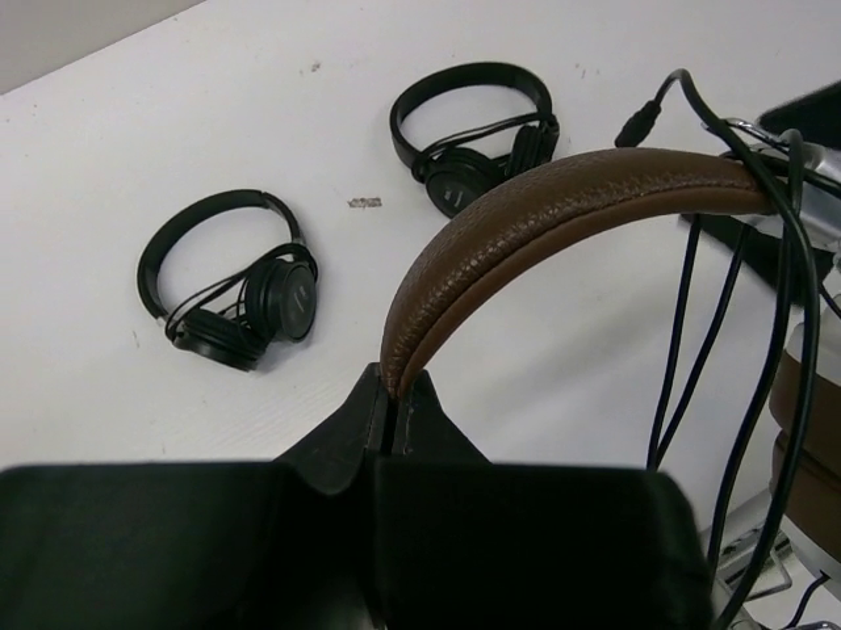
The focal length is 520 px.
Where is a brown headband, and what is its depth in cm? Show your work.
Position in the image: (553, 206)
Opposite edges: (386, 322), (715, 157)
Apparent size = sqrt((715 - 386)^2 + (322 - 157)^2) = 368 px
True size: about 8.0 cm
Distance = focal length * true size / apparent size = 520 * 8.0 / 368 = 11.3 cm
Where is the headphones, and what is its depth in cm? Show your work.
Position in the image: (272, 309)
Opposite edges: (166, 321), (303, 238)
Apparent size = sqrt((303 - 166)^2 + (321 - 238)^2) = 160 px
True size: about 12.9 cm
Distance = focal length * true size / apparent size = 520 * 12.9 / 160 = 41.9 cm
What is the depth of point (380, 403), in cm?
10.9
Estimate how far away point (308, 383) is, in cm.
43.8
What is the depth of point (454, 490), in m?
0.033
